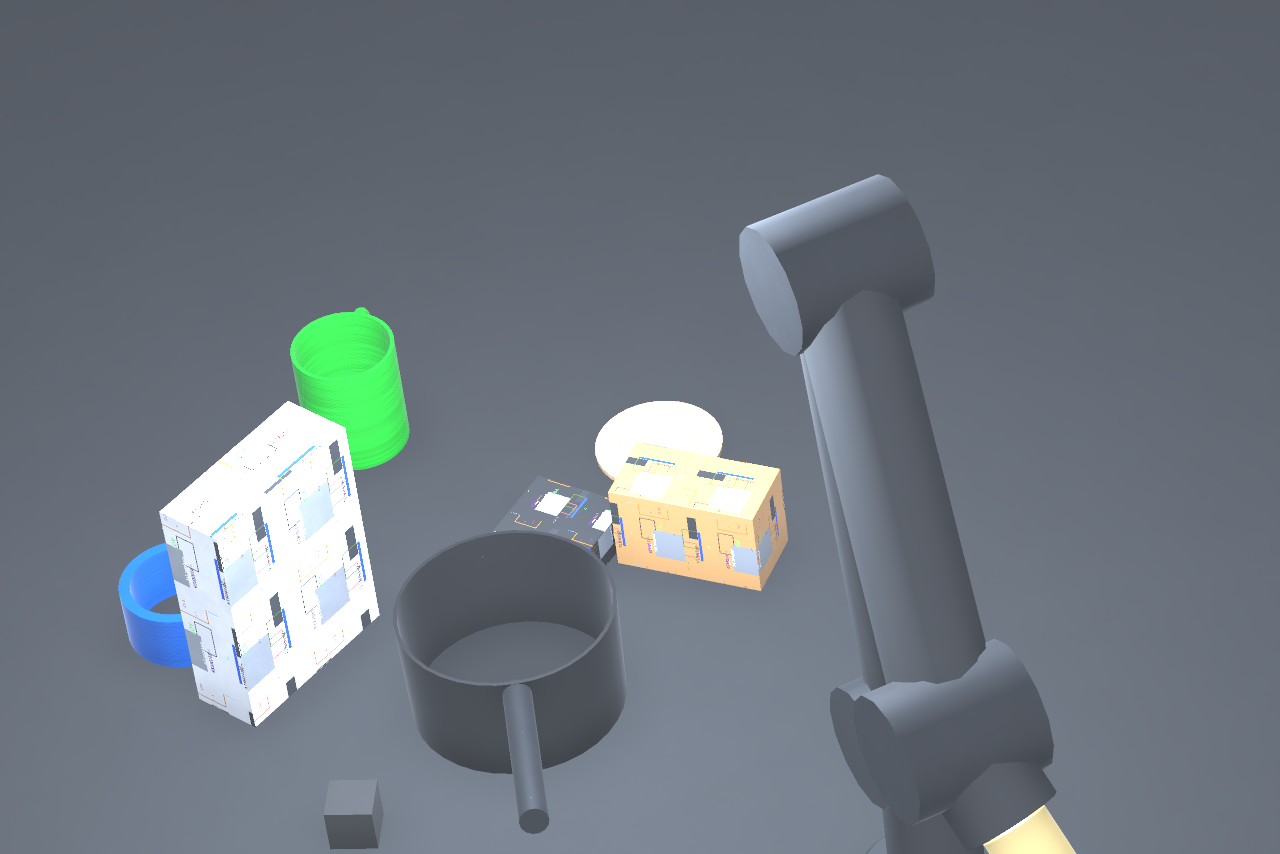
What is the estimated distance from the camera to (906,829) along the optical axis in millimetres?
3989

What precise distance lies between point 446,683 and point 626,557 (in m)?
0.26

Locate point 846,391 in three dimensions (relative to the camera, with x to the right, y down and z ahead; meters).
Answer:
(0.136, -0.023, 3.714)

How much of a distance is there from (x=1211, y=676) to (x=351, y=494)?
0.67 meters

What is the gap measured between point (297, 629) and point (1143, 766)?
0.65 metres

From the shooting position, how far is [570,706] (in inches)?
165.59

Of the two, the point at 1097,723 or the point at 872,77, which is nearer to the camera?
the point at 1097,723

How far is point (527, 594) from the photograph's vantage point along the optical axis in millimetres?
4335

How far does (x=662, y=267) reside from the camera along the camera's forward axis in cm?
466.3

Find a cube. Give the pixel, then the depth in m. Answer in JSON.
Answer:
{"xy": [353, 814], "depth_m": 4.169}

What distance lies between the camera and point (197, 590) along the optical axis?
423.4 centimetres

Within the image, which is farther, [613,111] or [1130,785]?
[613,111]

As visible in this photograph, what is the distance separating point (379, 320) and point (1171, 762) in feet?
2.50

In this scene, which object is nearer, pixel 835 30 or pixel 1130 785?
pixel 1130 785

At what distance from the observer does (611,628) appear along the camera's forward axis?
4.21m

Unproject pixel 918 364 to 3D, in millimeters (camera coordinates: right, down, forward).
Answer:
(224, -50, 4539)

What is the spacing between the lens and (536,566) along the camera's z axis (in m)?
4.31

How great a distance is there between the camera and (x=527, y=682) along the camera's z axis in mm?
4172
